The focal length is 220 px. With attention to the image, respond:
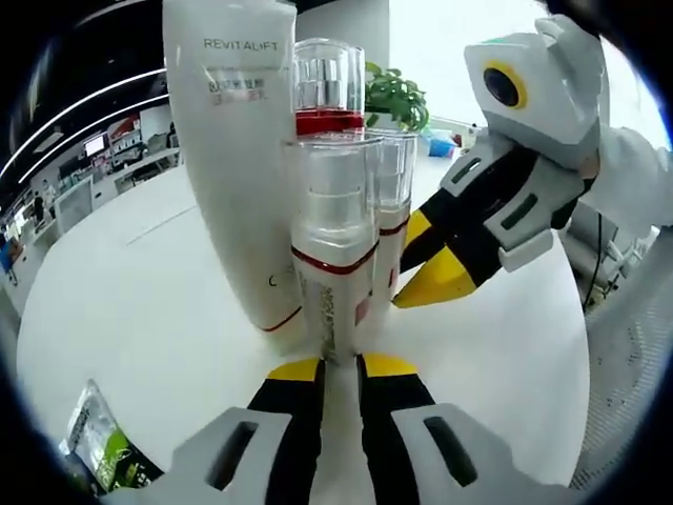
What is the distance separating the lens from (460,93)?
1.526m

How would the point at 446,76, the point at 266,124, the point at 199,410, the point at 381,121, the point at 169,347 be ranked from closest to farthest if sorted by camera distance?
the point at 266,124, the point at 199,410, the point at 169,347, the point at 381,121, the point at 446,76

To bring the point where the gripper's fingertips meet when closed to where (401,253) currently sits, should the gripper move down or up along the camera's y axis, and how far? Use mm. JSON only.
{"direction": "up", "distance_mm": 51}

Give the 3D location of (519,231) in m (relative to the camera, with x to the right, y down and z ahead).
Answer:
(0.084, -0.010, 0.080)

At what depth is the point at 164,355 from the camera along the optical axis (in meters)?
0.115

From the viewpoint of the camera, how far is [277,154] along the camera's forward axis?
74mm

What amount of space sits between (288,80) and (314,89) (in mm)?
19

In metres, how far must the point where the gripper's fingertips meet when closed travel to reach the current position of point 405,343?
0.049

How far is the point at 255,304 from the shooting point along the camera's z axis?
0.097m

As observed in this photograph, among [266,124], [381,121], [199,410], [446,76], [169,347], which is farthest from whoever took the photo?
[446,76]

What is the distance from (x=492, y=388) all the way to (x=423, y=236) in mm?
115

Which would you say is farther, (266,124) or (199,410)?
(199,410)

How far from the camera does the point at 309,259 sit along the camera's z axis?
0.249 feet

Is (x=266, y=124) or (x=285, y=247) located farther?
(x=285, y=247)

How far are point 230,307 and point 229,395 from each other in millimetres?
74

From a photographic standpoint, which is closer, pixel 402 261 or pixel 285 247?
pixel 285 247

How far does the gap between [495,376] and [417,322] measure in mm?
73

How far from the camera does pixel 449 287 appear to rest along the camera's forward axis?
101 mm

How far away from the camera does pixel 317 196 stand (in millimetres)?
65

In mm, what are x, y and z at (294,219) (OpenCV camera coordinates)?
(-17, -12, 79)

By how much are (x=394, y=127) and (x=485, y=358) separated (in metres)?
0.824

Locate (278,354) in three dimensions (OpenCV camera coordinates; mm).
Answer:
(-41, 65, 130)

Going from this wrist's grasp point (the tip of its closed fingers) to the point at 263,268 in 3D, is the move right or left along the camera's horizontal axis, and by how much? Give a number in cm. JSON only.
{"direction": "left", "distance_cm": 2.9}

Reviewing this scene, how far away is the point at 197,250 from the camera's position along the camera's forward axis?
219 millimetres

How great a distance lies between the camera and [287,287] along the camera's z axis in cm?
10.2

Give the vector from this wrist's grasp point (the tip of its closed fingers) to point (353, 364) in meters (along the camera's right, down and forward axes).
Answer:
(0.010, 0.018, 0.001)

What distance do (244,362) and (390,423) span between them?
10.7cm
